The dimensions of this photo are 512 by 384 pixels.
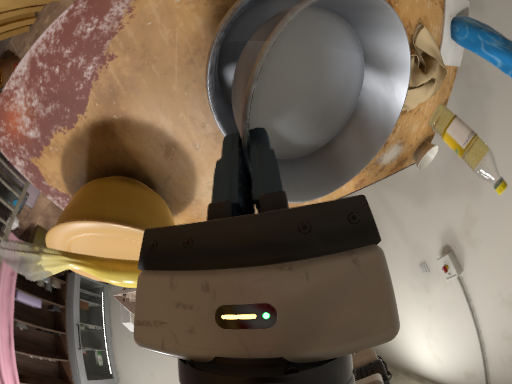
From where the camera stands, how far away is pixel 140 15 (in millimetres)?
106

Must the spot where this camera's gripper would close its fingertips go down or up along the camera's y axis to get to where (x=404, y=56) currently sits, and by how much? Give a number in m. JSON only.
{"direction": "up", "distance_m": 0.102}

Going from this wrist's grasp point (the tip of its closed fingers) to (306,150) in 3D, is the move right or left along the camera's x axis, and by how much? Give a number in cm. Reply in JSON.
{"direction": "right", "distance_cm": 6.4}

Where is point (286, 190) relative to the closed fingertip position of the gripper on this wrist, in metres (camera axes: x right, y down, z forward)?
(0.032, 0.026, 0.049)

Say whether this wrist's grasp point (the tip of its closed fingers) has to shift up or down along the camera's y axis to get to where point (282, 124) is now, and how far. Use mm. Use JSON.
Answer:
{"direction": "up", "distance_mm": 38}

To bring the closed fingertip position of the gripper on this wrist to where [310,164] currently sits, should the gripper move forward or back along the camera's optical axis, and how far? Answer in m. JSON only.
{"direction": "forward", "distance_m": 0.090}

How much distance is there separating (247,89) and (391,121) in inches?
7.51

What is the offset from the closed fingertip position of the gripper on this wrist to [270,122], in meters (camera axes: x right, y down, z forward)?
(0.017, -0.037, 0.040)

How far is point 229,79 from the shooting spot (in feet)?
0.606

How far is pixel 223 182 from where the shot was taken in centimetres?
9.1

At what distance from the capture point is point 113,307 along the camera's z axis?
179.4 centimetres

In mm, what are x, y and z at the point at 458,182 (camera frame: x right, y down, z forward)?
(989, -46, 566)

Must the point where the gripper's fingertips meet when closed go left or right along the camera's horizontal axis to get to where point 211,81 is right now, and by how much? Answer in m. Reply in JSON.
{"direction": "left", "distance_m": 0.031}

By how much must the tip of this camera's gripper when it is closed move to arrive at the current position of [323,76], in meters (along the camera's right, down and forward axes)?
(0.069, -0.084, 0.026)

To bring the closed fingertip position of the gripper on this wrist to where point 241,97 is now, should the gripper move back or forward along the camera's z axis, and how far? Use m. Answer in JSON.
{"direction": "back", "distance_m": 0.025}

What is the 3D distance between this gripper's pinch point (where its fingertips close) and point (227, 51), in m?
0.123

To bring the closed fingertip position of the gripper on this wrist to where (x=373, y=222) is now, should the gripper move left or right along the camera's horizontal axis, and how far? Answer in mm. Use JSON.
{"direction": "right", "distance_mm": 44}

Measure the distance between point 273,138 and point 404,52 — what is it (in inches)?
6.44

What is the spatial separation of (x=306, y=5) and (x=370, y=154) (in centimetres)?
18.8

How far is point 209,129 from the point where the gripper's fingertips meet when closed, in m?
0.136
